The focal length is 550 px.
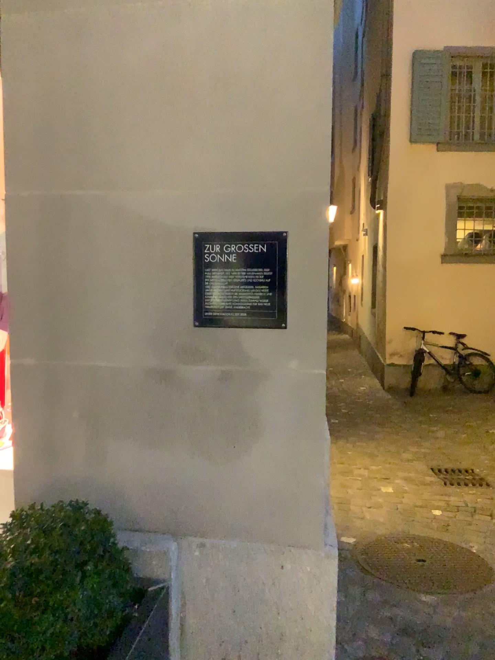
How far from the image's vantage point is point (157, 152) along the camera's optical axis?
162 centimetres

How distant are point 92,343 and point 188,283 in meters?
0.36

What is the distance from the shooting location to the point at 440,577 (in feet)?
8.84

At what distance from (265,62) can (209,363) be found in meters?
0.88

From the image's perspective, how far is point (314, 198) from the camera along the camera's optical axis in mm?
1573

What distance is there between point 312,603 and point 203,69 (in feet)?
5.26

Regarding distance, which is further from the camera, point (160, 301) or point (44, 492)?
point (44, 492)

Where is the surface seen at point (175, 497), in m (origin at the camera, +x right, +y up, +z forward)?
(-0.22, -0.54, 1.69)

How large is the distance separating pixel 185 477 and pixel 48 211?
92cm

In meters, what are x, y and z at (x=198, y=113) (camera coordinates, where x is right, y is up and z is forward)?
(-0.14, 0.61, 1.58)

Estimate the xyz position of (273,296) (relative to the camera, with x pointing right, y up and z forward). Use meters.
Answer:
(0.08, 0.08, 1.58)

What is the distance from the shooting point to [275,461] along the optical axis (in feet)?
5.31

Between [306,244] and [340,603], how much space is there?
66.0 inches

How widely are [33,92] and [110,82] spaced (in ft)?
0.83

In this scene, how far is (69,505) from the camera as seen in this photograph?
1.52 metres

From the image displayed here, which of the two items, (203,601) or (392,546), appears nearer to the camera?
(203,601)

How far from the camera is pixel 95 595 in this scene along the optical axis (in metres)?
1.32

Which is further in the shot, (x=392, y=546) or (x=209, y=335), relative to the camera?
(x=392, y=546)

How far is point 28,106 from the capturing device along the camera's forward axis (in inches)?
66.1

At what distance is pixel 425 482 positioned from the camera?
4.16 meters

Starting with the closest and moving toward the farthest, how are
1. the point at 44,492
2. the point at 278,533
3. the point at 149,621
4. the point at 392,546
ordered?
the point at 149,621 < the point at 278,533 < the point at 44,492 < the point at 392,546

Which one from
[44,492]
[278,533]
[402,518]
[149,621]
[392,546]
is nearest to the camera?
[149,621]

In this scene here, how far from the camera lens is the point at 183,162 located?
1.60 m
